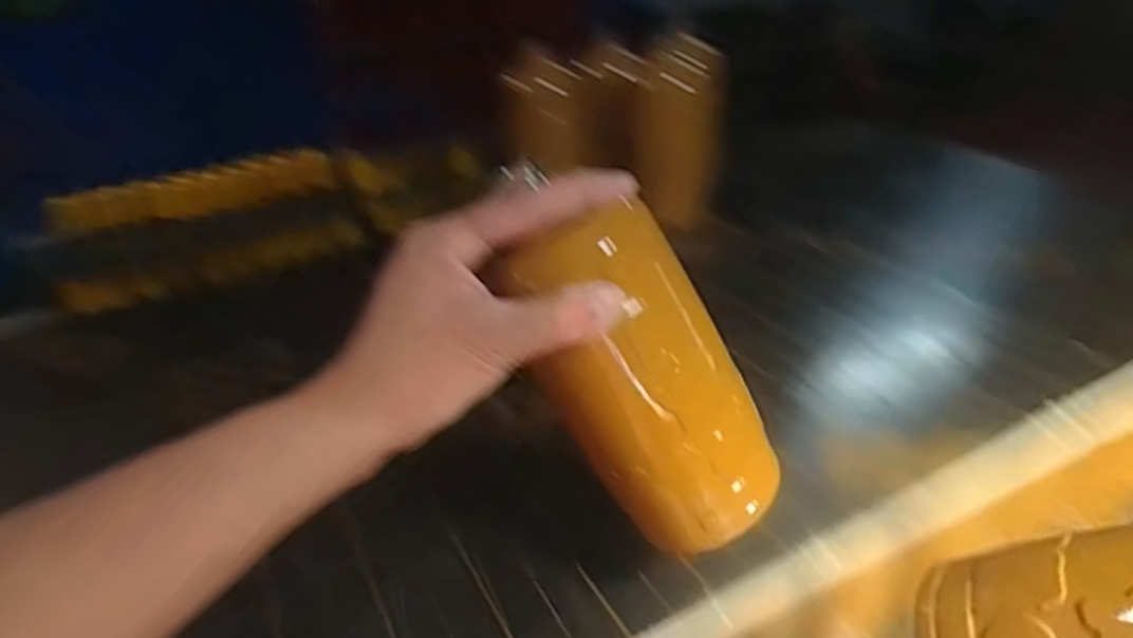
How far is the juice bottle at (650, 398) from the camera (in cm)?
33.4
